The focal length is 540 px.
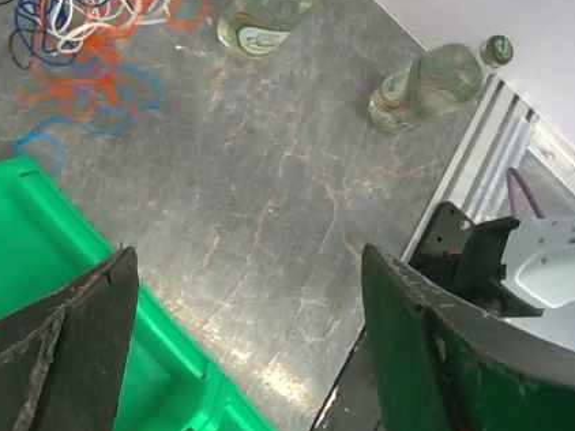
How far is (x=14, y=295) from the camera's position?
41.7 cm

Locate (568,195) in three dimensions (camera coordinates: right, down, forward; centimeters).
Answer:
(38.1, -2.8, 74.5)

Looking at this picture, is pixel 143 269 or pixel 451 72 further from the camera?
pixel 451 72

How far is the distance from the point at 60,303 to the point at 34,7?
456mm

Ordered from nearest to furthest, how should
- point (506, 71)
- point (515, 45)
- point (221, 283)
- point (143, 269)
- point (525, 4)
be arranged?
point (143, 269) → point (221, 283) → point (525, 4) → point (515, 45) → point (506, 71)

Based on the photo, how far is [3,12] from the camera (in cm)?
44.8

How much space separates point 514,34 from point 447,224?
24.9 centimetres

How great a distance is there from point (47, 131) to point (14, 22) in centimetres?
10.4

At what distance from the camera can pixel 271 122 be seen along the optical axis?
0.555 meters

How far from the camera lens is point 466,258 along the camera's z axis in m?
0.508

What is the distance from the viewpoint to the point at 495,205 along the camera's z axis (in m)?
0.679

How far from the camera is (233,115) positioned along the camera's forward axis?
0.536 metres

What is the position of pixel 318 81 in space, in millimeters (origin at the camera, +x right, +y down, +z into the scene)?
(33, -149, 591)

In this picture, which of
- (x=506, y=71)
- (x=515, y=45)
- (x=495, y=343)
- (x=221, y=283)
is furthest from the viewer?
(x=506, y=71)

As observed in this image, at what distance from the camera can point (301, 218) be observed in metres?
0.552

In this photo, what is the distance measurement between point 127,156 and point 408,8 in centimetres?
39.8

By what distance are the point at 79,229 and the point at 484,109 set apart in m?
0.530

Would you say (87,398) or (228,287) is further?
(228,287)

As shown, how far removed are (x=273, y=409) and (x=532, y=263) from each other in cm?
26.1

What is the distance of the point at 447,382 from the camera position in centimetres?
8.7

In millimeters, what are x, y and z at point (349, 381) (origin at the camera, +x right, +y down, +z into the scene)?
(61, 165, 545)

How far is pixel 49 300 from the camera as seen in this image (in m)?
0.102
